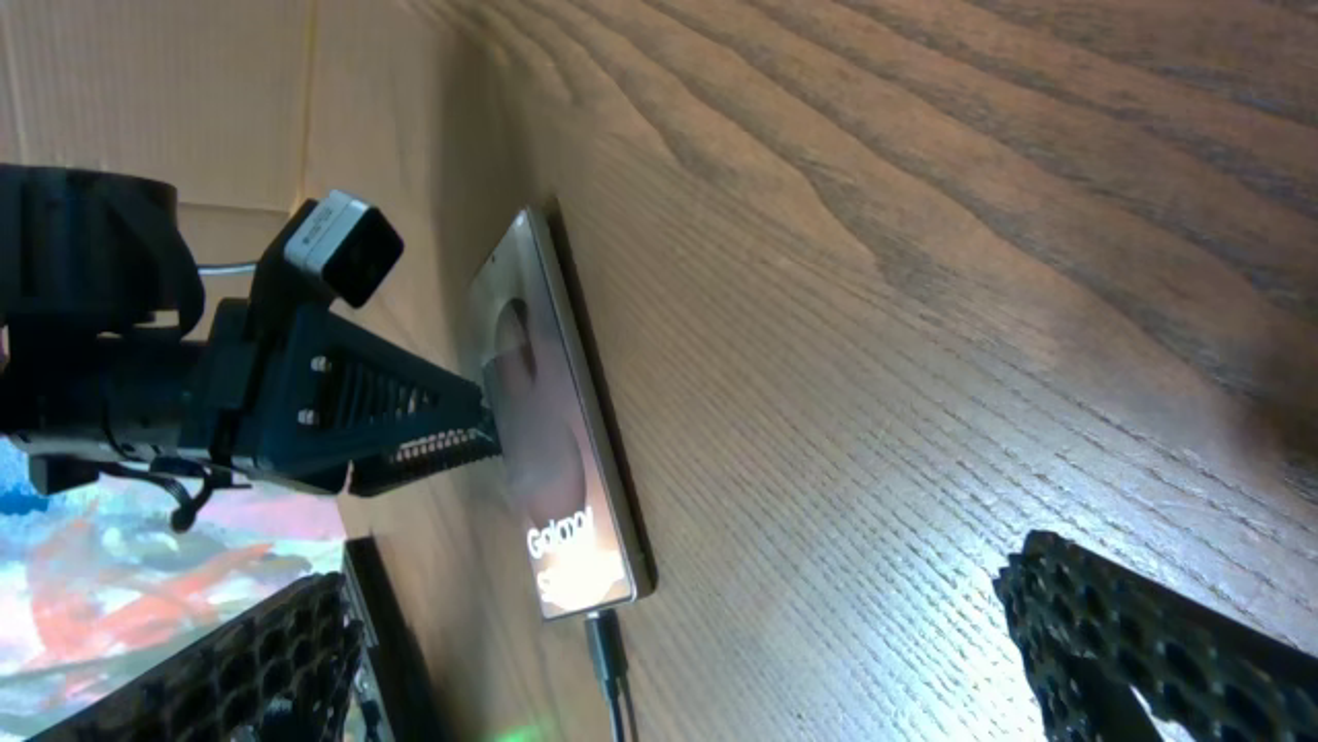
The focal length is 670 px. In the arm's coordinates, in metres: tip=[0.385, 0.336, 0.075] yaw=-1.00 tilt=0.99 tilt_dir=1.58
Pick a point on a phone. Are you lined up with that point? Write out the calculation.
Phone: pixel (561, 466)
Going straight down, the gripper lands at: (950, 537)
Gap right in the picture ≈ -0.155 m
Gap up in the picture ≈ 0.001 m
Picture right, in the arm's axes = (cos(yaw), sin(yaw)) = (cos(-1.00), sin(-1.00)) = (0.540, -0.841)
Picture up, in the arm's axes = (-sin(yaw), cos(yaw)) = (0.841, 0.540)
Move = gap right × picture right + gap up × picture up = -0.155 × (0.540, -0.841) + 0.001 × (0.841, 0.540) = (-0.083, 0.131) m
Goal = tip + move = (0.385, 0.336) + (-0.083, 0.131) = (0.302, 0.467) m
Distance to move = √((-0.083)² + 0.131²) = 0.155 m
Lined up (within 0.02 m)? 0.155 ≥ 0.02, so no
